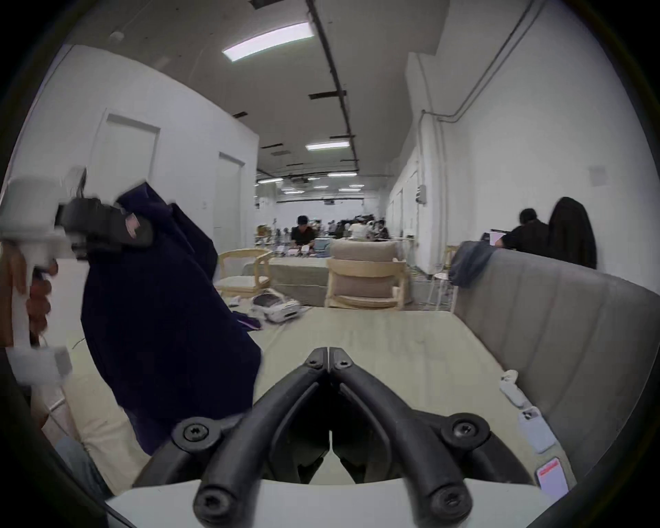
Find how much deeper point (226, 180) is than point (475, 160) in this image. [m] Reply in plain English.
Something like 0.62 metres.
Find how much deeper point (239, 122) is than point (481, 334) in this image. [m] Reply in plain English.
Something like 2.28 metres.
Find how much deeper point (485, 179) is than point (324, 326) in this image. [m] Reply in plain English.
Something like 1.35 metres.
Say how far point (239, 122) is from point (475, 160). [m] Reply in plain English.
The distance is about 4.33 metres.
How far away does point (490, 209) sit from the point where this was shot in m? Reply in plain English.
It's 2.17 metres away.
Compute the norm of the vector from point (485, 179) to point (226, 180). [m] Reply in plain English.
Roughly 4.32 metres in a straight line.
